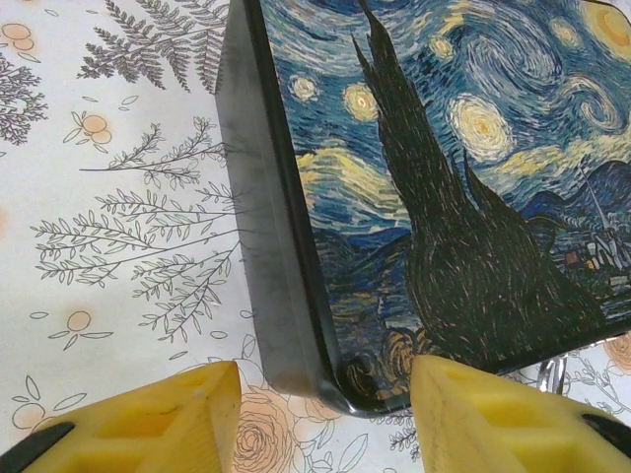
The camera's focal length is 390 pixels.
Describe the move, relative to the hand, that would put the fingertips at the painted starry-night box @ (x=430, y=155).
Right: 3.9 centimeters, up: 3.8 centimeters and forward: 7.0 centimeters

